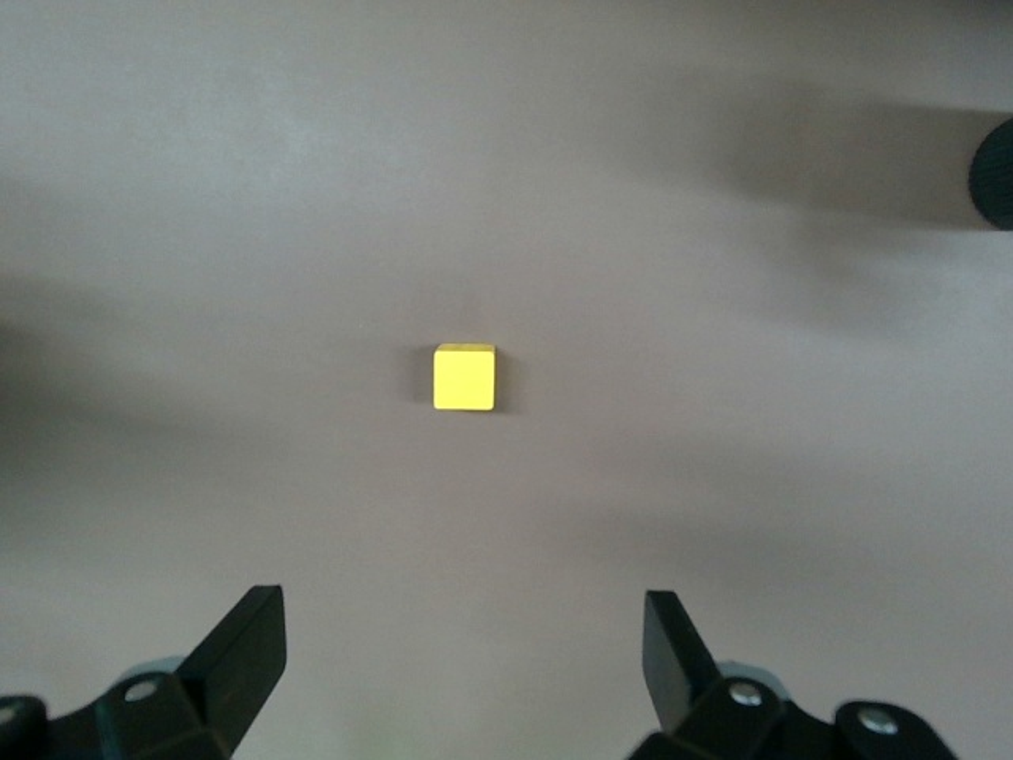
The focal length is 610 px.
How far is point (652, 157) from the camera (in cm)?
52.1
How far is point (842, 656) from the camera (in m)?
0.599
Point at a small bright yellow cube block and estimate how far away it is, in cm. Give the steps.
Location: (462, 364)
Edge pixels: (464, 344), (464, 409)
Size in pixels = 409 - 344 = 65 px
Actual size ≈ 5.4 cm
Depth = focal length × actual size / size in pixels = 610 × 5.4 / 65 = 50.7 cm
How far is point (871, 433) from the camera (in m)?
0.559
